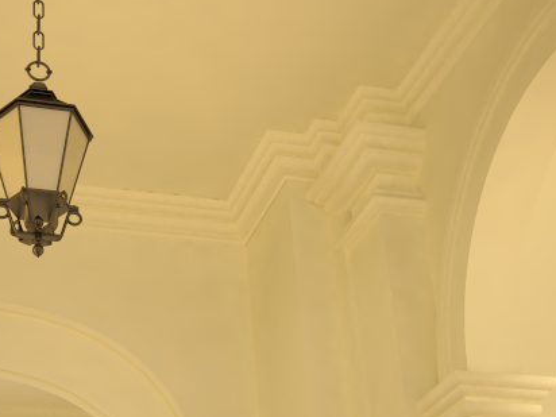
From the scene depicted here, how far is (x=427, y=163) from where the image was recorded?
827 cm

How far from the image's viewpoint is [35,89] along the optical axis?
5.41 metres

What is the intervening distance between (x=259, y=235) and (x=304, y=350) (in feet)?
4.78

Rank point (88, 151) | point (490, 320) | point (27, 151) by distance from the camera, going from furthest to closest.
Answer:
point (88, 151) → point (490, 320) → point (27, 151)

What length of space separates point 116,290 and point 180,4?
250 centimetres

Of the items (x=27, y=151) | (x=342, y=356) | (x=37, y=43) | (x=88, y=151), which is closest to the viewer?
(x=27, y=151)

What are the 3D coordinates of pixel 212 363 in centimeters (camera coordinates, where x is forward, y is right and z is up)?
(912, -51, -120)

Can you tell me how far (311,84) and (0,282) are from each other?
274 cm

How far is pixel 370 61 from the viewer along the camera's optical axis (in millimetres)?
8326

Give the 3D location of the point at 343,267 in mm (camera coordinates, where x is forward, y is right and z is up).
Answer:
(8546, 466, -431)

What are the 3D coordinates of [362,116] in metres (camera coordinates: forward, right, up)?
(8.66, 0.59, 0.63)

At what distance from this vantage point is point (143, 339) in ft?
29.6

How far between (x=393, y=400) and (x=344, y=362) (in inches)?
31.3

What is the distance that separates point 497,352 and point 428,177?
1465 millimetres

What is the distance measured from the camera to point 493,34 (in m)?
7.63

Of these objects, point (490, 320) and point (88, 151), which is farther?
point (88, 151)

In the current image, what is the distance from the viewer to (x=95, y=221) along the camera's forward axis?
9.37m

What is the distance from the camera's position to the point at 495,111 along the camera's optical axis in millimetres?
7327

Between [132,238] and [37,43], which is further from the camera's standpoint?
[132,238]

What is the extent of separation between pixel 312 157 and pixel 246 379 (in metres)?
1.77

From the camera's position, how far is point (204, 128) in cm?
882

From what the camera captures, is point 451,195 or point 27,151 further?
point 451,195

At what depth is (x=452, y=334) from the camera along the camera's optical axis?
7469 millimetres
